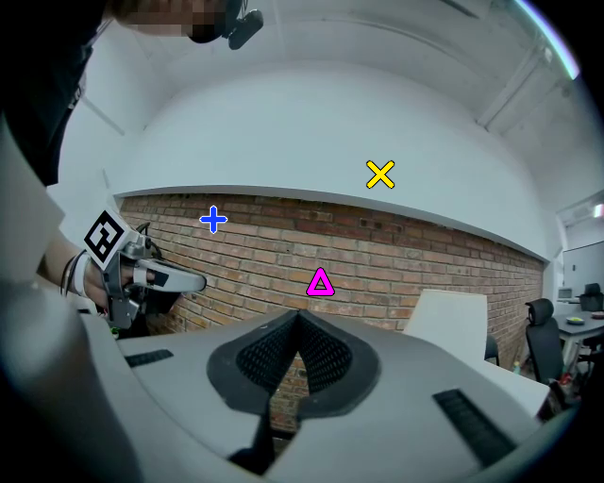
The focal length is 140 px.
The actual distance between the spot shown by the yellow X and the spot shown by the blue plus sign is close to 887 millimeters.
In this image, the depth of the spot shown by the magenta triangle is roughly 629 millimeters.
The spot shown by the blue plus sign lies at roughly 744 millimeters from the camera.
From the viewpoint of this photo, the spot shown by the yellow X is 551 millimeters away.
